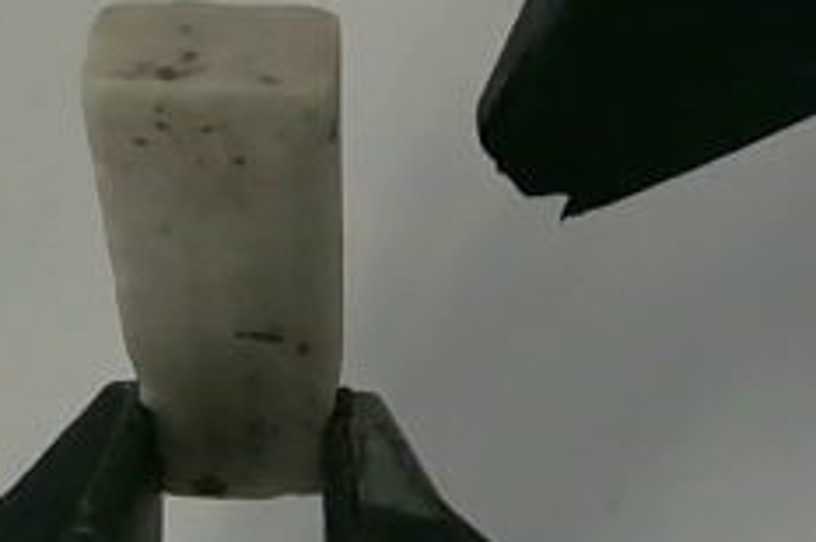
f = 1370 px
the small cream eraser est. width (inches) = 0.8
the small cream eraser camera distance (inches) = 4.3
